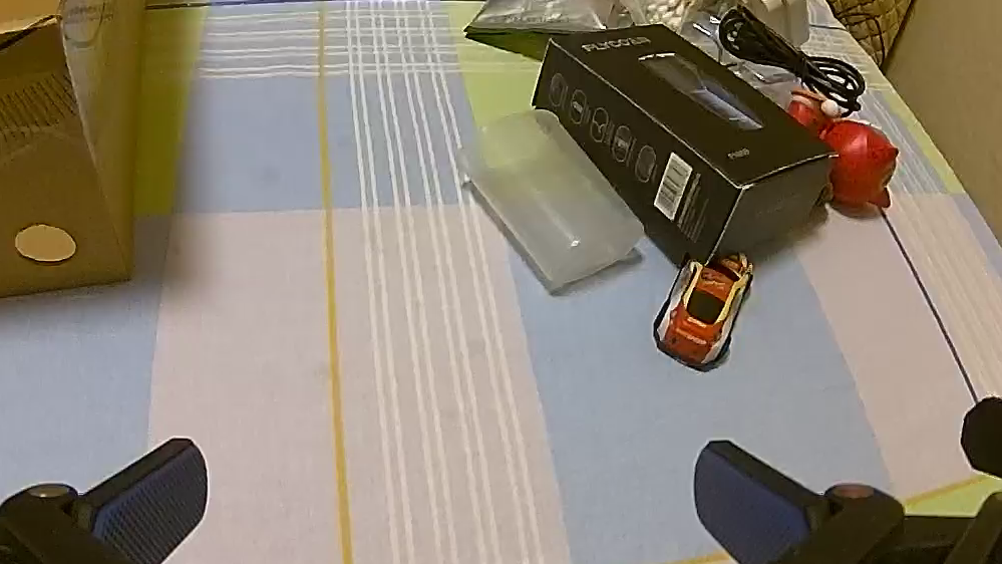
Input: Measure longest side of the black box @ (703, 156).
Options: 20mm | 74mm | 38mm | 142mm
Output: 142mm
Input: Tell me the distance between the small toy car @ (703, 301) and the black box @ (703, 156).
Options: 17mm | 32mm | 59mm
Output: 59mm
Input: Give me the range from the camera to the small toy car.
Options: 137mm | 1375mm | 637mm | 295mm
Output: 295mm
